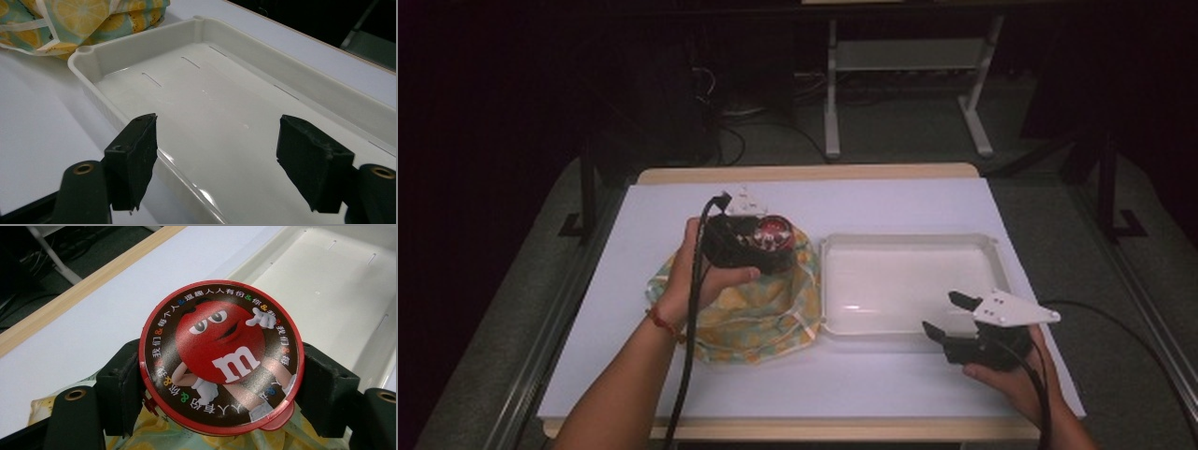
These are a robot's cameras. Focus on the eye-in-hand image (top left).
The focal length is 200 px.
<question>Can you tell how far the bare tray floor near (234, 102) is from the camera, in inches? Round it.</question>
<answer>9 in</answer>
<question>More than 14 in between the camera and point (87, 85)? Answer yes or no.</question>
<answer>no</answer>
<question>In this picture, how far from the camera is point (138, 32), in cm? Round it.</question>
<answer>25 cm</answer>
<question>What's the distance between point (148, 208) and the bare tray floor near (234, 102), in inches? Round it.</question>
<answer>6 in</answer>
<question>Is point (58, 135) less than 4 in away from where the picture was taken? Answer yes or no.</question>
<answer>no</answer>
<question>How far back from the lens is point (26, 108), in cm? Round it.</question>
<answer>20 cm</answer>
